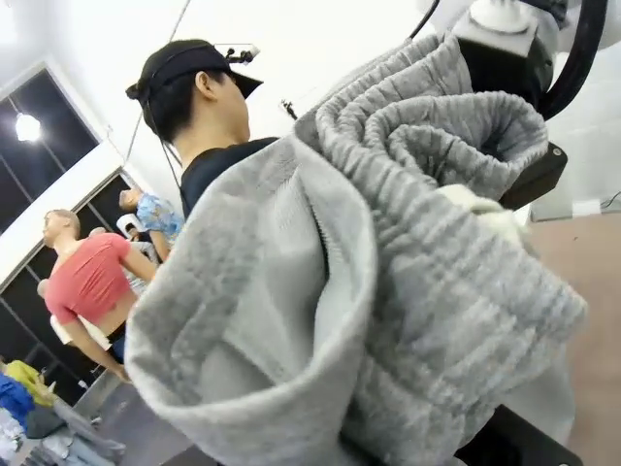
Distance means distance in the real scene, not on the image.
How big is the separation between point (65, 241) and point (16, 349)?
3.821 m

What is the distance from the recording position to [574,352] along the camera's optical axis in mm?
420

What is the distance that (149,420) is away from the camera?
8.998 ft

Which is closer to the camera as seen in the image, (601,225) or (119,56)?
(601,225)

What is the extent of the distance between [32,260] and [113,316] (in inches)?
136.80

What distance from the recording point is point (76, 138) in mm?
3743

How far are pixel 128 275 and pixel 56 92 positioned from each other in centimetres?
381.3

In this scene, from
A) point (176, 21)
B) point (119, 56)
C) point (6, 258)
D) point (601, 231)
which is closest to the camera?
point (601, 231)

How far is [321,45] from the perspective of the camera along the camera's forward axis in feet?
5.500

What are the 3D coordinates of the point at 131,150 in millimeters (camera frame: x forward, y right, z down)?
(3830, -2182, -1060)

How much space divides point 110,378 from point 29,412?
2398mm

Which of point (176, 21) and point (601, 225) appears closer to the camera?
point (601, 225)

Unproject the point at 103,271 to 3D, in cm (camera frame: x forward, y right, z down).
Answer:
(132.4, -88.5, 14.3)

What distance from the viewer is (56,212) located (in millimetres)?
1299

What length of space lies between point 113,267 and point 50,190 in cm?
342.6

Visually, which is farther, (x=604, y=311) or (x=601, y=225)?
(x=601, y=225)

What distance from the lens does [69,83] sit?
11.303 ft

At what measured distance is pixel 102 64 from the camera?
276.7 centimetres

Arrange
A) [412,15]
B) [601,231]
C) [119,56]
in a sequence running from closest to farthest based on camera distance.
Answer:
[601,231]
[412,15]
[119,56]

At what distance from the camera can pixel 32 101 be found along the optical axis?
10.830 ft

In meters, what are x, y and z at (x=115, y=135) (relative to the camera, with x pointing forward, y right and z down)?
(3.826, -2.438, -1.285)

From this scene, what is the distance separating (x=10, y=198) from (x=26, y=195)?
255 mm

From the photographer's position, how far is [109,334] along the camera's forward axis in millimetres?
1382
